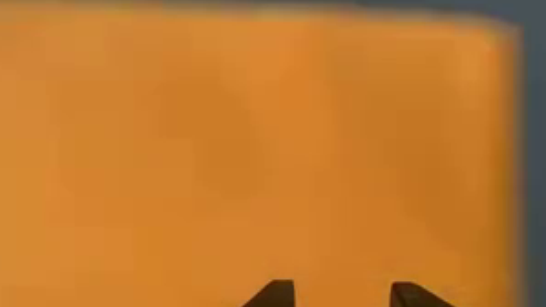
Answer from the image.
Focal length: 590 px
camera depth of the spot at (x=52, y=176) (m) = 0.173
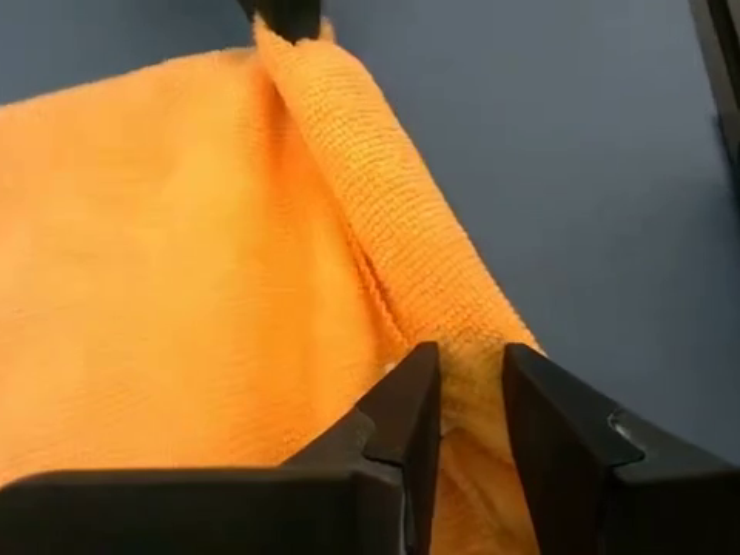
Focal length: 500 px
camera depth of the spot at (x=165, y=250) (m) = 0.134
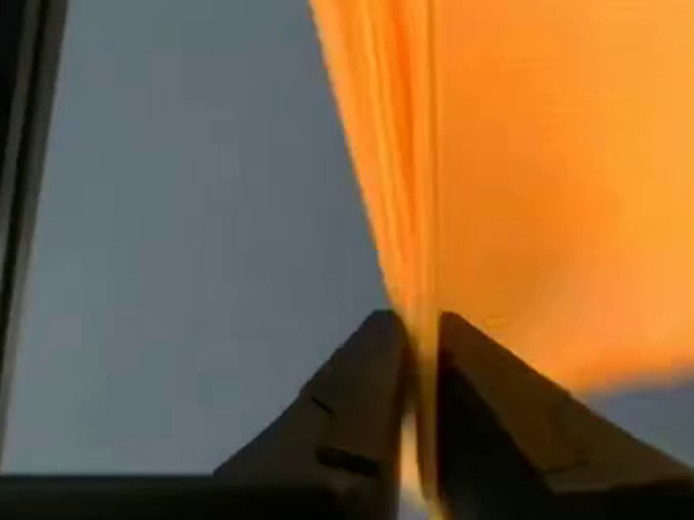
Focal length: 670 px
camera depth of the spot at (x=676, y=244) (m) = 0.143
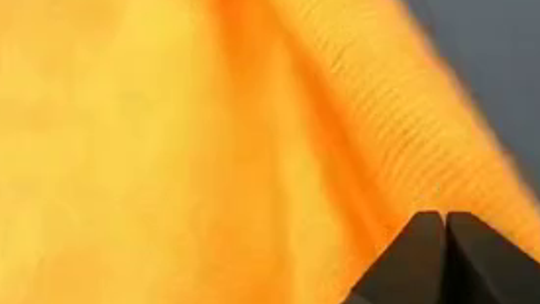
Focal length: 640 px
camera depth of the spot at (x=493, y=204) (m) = 0.107
